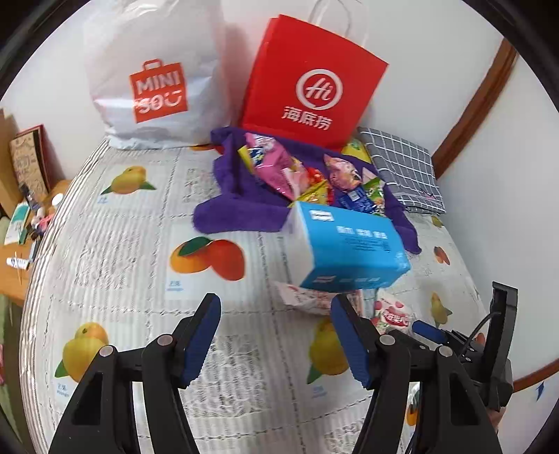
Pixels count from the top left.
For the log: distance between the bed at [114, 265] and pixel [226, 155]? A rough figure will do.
211 millimeters.
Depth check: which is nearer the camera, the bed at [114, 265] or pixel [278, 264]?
The bed at [114, 265].
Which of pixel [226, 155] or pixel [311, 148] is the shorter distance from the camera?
Pixel [226, 155].
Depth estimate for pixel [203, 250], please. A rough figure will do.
225 millimeters.
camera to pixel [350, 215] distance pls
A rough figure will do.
250 millimeters.
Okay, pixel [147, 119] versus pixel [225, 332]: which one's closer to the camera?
Pixel [225, 332].
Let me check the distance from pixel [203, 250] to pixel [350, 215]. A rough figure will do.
177 millimeters.
